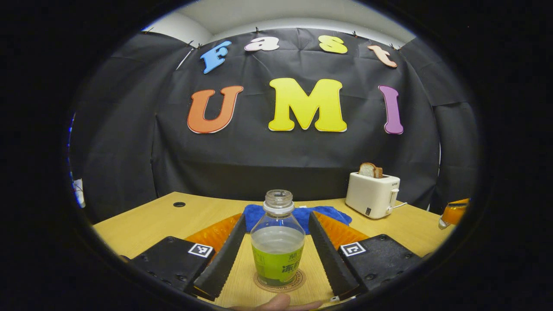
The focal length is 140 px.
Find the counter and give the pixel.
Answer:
(147,216)

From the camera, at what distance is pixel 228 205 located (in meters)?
0.478

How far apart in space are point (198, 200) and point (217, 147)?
27.0 centimetres

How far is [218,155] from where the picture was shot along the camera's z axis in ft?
1.717

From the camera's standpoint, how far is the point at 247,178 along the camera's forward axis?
1.726 feet

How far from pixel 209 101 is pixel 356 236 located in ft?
2.306

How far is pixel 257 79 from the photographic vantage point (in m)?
0.524

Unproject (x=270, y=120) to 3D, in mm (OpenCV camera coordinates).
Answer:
(-23, -162, 512)

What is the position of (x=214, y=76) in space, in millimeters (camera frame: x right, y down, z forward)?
(-324, -485, 548)

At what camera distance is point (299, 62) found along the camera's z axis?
0.506 meters

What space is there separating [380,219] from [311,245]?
276mm

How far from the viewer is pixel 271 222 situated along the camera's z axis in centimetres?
11.5

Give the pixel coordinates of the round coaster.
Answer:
[280, 289]

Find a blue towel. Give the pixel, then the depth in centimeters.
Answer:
(302, 212), 39.5 centimeters

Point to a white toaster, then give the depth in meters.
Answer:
(372, 194), 0.343 meters

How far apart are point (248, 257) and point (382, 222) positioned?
406 millimetres

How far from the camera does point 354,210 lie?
422 mm

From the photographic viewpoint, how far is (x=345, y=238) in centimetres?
8.4
